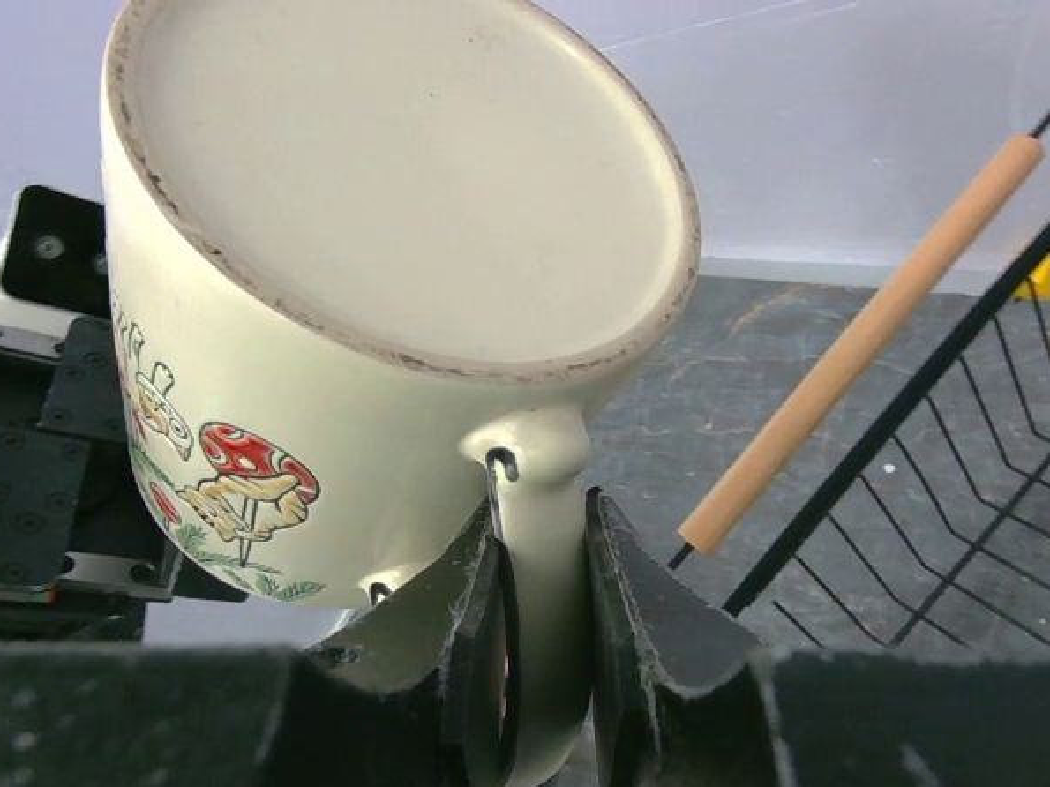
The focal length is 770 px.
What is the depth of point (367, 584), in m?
0.153
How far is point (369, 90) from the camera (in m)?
0.129
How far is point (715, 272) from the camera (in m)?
0.736
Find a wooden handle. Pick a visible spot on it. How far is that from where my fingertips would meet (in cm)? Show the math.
Where the fingertips would meet: pixel (547, 512), depth ≈ 15.0 cm
Wooden handle: pixel (997, 180), depth ≈ 35.1 cm
Forward = object depth - fingertip depth = 35.1 - 15.0 = 20.1 cm
Right of the fingertips ≈ 20.7 cm
Down from the fingertips ≈ -13.1 cm
Total distance = √(forward² + right² + down²) = √(20.1² + 20.7² + (-13.1)²) = 31.7 cm
